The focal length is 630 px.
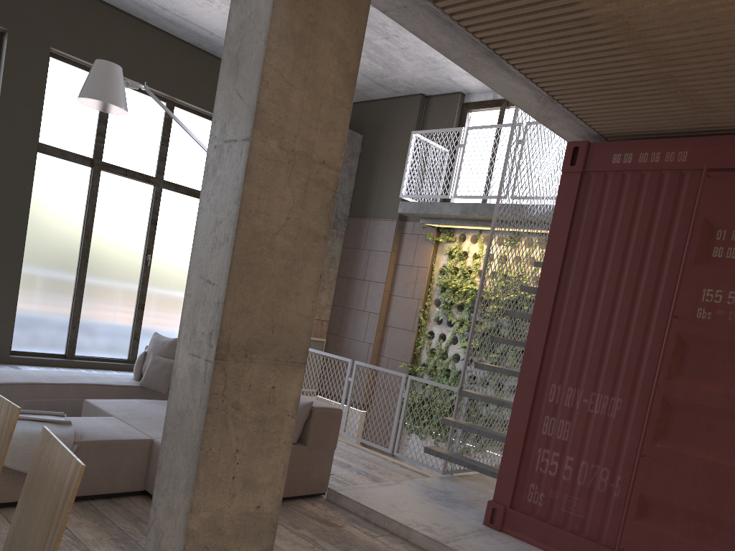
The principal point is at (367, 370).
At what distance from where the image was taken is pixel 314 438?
5.17m

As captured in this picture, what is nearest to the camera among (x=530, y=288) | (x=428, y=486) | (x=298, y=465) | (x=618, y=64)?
(x=618, y=64)

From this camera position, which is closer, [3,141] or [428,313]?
[3,141]

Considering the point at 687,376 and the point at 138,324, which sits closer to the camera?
the point at 687,376

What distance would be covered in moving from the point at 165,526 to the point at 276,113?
193cm

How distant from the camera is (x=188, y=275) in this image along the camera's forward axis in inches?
115

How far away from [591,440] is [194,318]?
3.09 m

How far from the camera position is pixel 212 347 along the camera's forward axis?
275cm

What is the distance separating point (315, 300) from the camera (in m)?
3.07

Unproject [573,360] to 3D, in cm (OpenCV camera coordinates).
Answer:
(155, -7, 475)

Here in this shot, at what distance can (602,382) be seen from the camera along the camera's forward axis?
4.58 metres

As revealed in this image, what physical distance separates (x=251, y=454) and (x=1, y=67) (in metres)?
7.77

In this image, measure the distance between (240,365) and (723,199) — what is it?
330 cm

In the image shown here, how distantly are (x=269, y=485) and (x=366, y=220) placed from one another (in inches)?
317

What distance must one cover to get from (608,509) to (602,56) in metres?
2.95

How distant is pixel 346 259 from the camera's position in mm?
10796

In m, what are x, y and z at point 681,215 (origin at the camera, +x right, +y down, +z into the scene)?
(2.13, -1.05, 4.27)

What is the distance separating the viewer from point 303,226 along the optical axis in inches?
115

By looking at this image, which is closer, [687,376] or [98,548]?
[98,548]

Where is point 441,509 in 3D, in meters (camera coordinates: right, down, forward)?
(0.63, 1.18, 5.36)

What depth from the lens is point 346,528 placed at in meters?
4.77

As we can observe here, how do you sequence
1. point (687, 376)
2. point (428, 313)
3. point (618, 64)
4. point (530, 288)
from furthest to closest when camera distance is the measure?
1. point (428, 313)
2. point (530, 288)
3. point (687, 376)
4. point (618, 64)

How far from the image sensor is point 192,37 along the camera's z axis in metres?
9.35
